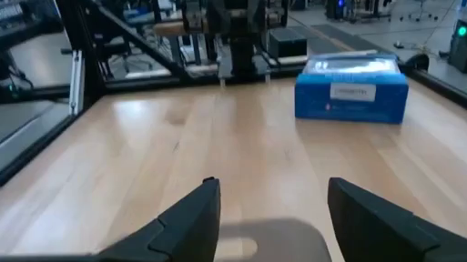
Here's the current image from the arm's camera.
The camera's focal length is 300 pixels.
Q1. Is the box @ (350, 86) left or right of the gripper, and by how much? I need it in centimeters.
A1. Right by 14.1 centimeters.

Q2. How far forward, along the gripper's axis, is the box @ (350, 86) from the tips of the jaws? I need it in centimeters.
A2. ~35.9 centimeters.

